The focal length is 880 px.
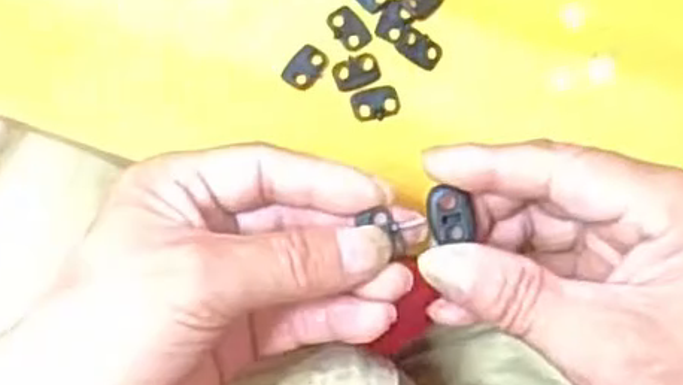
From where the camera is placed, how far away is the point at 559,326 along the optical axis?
276mm

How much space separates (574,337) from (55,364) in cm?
15.3

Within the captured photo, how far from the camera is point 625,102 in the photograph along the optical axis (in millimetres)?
357

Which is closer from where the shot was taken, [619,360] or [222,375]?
[619,360]

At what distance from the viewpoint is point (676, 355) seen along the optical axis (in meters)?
0.265

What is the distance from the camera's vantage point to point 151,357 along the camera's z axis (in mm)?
256

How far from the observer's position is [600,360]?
269 mm

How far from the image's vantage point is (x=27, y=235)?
0.349m

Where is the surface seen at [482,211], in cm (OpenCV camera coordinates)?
(4.6, 0.6, 30.6)

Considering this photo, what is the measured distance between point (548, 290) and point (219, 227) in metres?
0.106

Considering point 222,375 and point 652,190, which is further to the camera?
point 222,375

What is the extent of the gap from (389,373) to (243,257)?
11.9 cm

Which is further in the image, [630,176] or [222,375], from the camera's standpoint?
[222,375]

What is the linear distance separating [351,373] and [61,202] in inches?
5.34

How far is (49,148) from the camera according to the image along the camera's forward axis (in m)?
0.348

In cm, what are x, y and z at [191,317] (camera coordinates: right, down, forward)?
(-4.4, 3.6, 25.7)

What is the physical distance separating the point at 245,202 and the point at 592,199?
0.109 meters

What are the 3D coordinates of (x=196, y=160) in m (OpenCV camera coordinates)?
(-0.049, -0.011, 0.293)

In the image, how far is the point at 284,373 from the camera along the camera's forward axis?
357 mm

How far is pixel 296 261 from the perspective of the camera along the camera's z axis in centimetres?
27.4

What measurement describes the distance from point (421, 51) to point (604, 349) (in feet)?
0.444
